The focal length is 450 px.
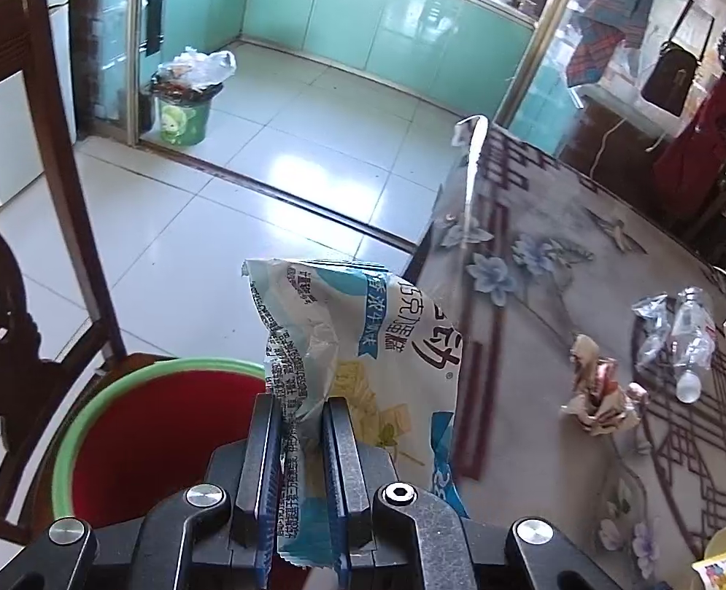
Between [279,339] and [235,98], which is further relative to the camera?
[235,98]

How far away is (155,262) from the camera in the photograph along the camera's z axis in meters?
1.215

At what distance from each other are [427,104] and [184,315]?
2.023 m

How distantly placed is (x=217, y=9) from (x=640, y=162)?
2.137 metres

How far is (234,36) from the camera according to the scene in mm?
2325

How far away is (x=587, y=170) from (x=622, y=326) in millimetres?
894

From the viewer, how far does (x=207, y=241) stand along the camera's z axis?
132.7 cm

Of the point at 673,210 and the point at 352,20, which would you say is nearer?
the point at 673,210

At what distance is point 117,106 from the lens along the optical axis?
1429 mm

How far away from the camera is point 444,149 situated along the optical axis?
2.179 metres

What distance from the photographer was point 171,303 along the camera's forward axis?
1.150 metres

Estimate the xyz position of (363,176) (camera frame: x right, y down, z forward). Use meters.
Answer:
(0.010, -0.485, 1.794)

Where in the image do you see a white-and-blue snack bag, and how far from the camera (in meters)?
(357, 342), 0.132 meters

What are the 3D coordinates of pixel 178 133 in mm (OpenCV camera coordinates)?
(-695, -630, 1540)

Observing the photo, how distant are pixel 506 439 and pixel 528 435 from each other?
2.4 cm

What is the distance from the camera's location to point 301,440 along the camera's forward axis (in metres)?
0.112

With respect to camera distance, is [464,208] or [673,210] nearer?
[464,208]

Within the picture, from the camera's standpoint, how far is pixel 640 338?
0.469 meters

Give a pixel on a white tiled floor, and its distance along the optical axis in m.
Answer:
(233,203), 1.466 m
